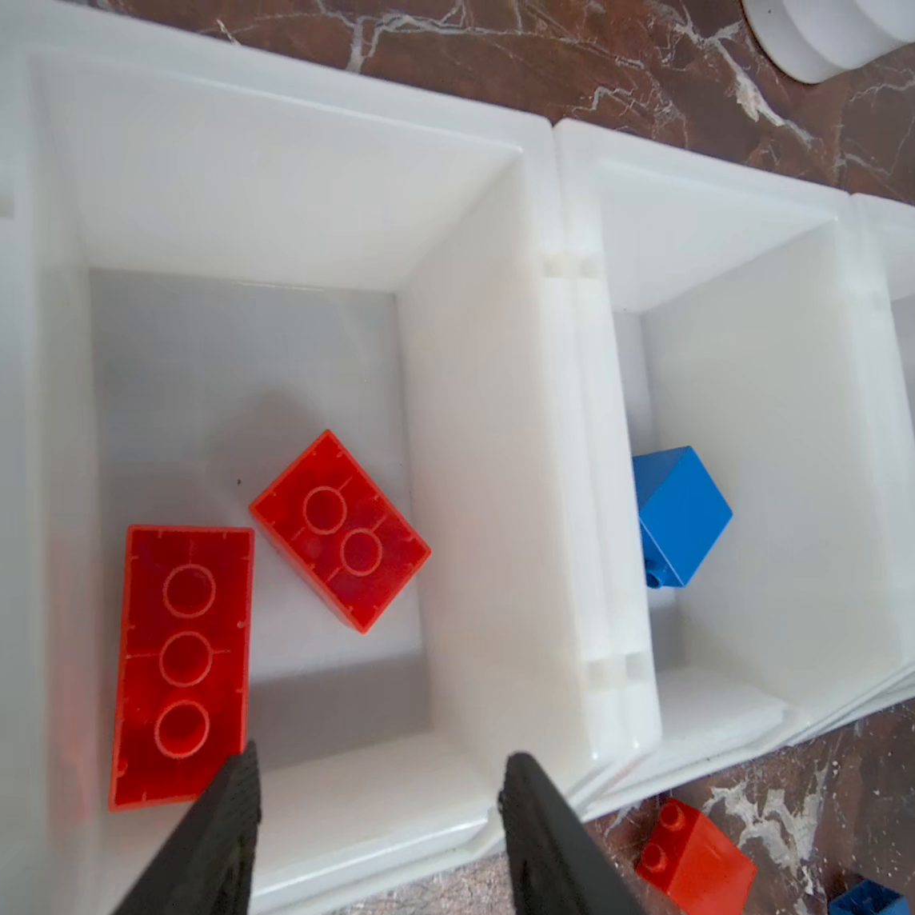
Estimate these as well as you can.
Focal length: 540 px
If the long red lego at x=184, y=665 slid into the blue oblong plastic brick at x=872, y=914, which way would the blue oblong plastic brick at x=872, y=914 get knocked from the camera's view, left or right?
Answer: right
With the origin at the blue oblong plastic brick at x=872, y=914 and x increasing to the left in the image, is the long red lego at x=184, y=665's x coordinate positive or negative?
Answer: positive
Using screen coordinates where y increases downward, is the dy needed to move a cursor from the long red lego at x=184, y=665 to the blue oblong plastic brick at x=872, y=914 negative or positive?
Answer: positive
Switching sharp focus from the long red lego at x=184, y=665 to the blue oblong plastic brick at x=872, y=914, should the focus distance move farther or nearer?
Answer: farther
